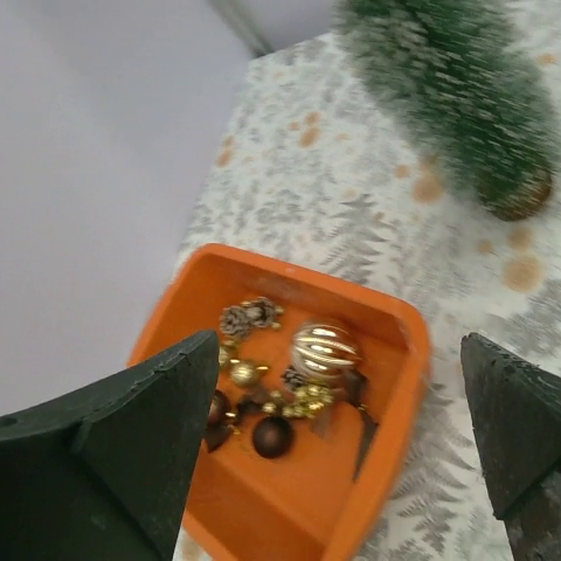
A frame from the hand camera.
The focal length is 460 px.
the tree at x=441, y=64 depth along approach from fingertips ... 19.0cm.
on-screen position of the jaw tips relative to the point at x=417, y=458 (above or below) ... Above.
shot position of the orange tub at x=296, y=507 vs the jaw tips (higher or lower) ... Lower.
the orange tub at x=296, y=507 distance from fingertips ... 41.8cm.
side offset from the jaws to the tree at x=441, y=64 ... Right by 5.8cm.
